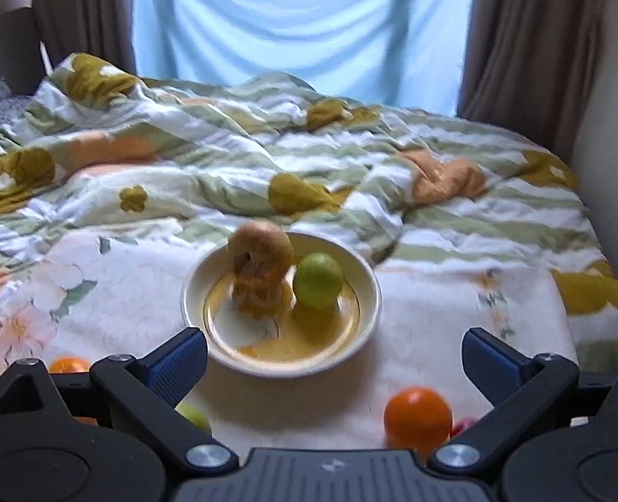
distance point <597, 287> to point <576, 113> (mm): 886
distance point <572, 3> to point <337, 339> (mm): 1327
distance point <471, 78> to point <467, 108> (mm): 115
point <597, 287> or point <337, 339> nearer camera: point <337, 339>
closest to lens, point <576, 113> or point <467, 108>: point <576, 113>
